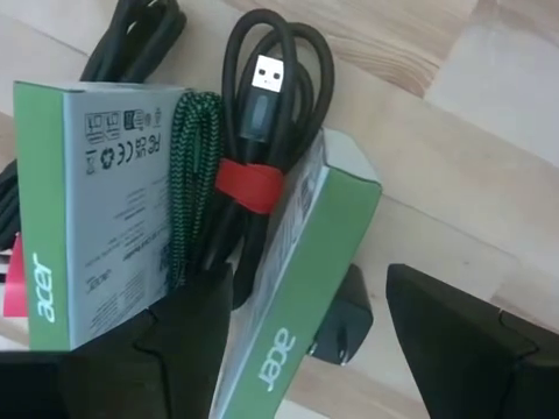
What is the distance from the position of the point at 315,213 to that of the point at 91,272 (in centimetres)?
7.3

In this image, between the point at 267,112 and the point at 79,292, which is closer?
the point at 79,292

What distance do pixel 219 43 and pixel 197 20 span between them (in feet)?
0.043

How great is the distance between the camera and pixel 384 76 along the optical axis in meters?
0.160

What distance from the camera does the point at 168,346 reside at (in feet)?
0.198

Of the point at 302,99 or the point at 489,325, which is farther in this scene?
the point at 302,99

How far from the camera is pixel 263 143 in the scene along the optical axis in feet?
0.501

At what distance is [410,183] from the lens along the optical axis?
174 millimetres

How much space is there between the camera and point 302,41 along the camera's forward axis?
6.20 inches

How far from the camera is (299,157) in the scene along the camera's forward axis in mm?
162

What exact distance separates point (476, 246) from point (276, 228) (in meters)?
0.097

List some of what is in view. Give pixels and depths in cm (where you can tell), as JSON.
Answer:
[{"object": "small black cube", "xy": [344, 326], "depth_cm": 15.7}, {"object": "red tie", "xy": [249, 185]}]

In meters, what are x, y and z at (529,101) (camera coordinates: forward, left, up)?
(0.159, -0.105, 0.045)

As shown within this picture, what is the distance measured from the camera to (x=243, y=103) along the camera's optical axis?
151mm

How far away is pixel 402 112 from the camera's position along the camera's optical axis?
164 millimetres

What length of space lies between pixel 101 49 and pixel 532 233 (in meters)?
0.203

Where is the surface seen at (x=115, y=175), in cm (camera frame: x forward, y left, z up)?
(11.7, 5.1, 1.1)

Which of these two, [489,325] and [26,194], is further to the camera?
[26,194]
